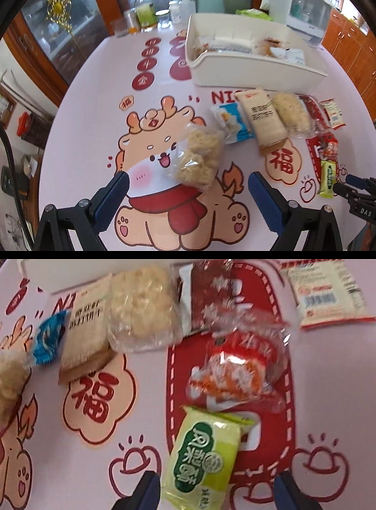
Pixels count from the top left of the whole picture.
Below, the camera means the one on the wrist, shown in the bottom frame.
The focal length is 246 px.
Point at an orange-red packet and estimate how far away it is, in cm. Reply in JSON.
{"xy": [236, 372], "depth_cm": 15.2}
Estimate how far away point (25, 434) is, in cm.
20.2
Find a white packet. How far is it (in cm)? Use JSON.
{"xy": [328, 292], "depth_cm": 17.5}
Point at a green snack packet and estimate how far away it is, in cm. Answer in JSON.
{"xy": [201, 461], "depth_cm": 15.0}
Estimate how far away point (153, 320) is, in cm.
17.6
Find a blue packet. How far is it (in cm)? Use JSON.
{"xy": [47, 338], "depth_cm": 20.7}
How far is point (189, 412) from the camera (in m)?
0.159
